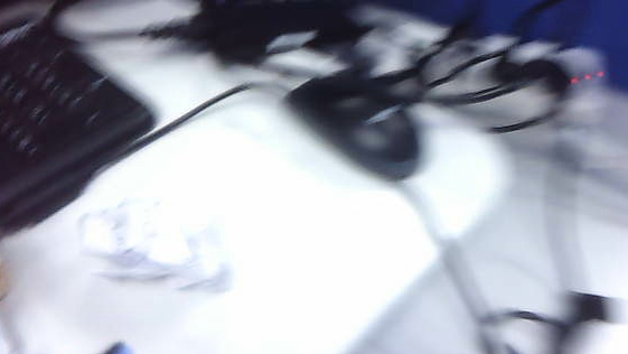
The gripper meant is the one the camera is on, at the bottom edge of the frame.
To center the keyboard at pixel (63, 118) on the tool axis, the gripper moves 181 mm to the left and 63 mm down.
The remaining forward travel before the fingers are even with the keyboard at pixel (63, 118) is 225 mm.
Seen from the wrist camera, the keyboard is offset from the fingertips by 181 mm to the left.
